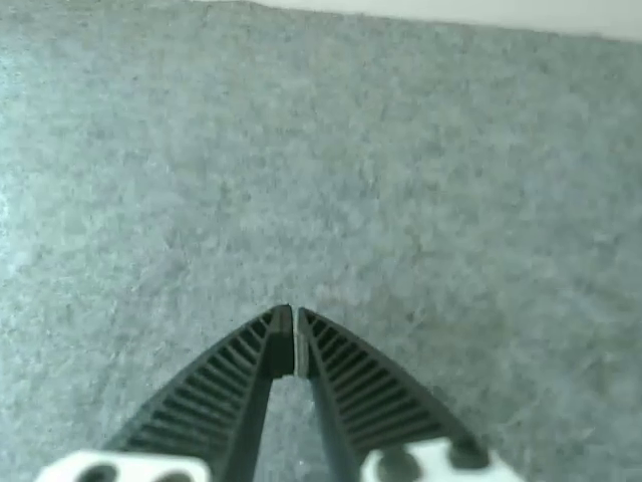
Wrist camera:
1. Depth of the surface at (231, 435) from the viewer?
~0.083 m.
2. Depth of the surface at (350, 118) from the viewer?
~0.324 m.
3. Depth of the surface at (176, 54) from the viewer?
~0.357 m.
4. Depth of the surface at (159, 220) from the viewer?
~0.257 m.
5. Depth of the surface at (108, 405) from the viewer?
~0.197 m.
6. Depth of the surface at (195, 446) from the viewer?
~0.080 m.
